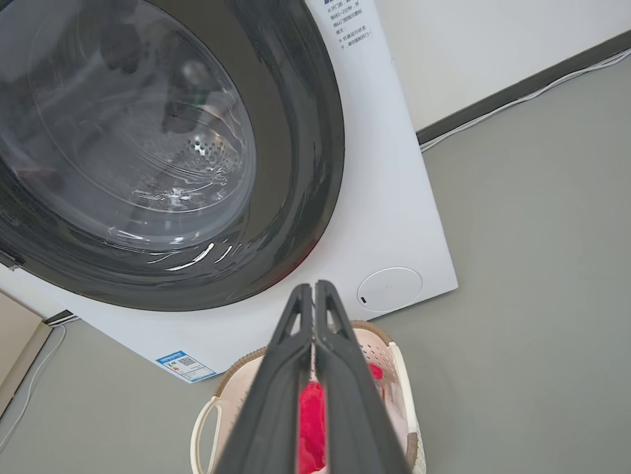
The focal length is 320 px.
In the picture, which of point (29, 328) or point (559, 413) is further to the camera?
point (29, 328)

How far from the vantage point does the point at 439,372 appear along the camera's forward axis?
1.690 ft

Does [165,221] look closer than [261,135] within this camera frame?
No

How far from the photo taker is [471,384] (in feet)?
1.580

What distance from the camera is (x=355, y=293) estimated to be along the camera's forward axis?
1.929 ft

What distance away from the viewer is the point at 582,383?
41.6 centimetres

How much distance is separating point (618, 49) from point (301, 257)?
109.3 centimetres

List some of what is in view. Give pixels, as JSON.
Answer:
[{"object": "basket", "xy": [397, 374]}]

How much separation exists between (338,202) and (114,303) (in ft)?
1.344

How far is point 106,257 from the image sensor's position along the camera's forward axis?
49.2 cm

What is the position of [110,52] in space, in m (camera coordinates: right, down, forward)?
(-0.224, -0.201, 0.354)

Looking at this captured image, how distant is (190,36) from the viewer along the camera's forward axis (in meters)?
0.342

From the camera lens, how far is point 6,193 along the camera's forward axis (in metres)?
0.406

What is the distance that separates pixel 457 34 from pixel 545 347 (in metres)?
0.781

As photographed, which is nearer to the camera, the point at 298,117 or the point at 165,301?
the point at 298,117

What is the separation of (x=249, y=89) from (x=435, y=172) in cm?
68.1

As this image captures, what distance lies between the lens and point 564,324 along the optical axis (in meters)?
0.482

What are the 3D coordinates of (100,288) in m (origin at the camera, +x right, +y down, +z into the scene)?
(-0.349, 0.083, 0.506)
